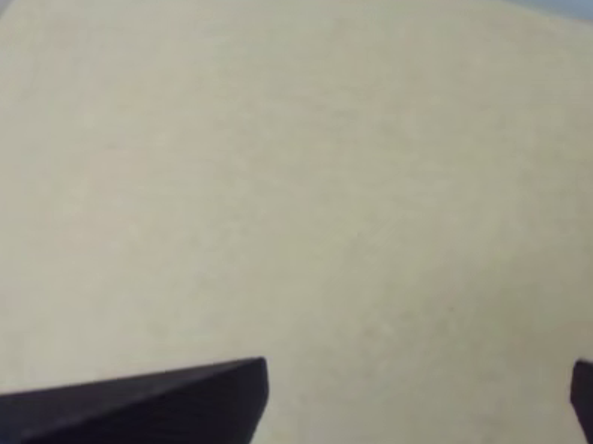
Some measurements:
1. what depth is point (463, 353) at
Answer in cm. Digits only.
24.6
2. Looking at this photo, would you say point (218, 221) is nearer to the camera than point (288, 0)? Answer yes or no.
Yes
3. i need the depth for point (90, 182)
Answer in cm. Digits only.
30.3
4. Along the viewing direction, how far away is point (547, 368), in cm? Digits only.
23.8
5. Check whether the distance from the camera to point (569, 71) is below 20 centimeters. Answer yes or no.
No
6. Can you tell how far point (394, 119) is from the camera, in cm? Digits only.
30.9
7. Calculate the distance from point (90, 182) to point (394, 119). Answer in cm. Digits only.
19.1
8. How far does point (288, 0) sit from point (569, 71), in cm? Digits only.
21.2
